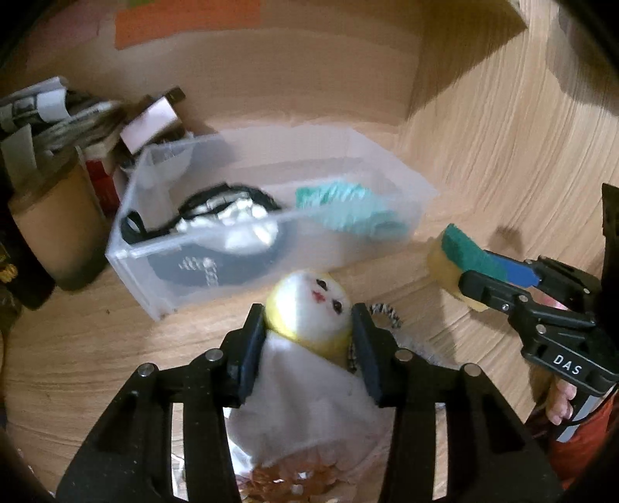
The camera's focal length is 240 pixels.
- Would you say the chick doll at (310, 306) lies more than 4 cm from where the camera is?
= Yes.
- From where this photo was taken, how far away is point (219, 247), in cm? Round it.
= 13
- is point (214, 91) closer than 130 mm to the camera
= No.
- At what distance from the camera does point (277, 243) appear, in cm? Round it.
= 15
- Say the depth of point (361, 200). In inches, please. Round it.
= 6
